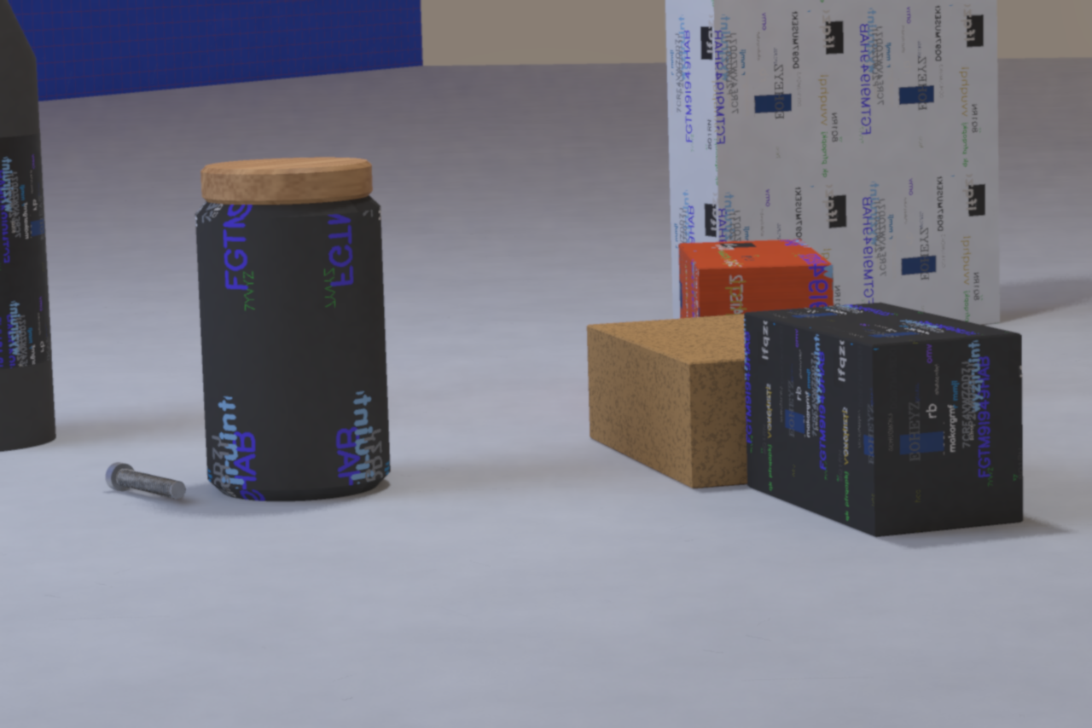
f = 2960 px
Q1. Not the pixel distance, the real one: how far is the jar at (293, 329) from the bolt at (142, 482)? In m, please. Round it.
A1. That's roughly 0.1 m.

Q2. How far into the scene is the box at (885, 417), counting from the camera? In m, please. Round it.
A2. Approximately 1.1 m.

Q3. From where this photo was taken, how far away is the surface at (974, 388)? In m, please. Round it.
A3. It's 1.2 m away.

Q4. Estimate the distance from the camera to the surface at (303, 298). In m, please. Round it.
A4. I'd say 1.2 m.

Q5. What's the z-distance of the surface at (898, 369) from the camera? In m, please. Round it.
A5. Maybe 1.1 m.

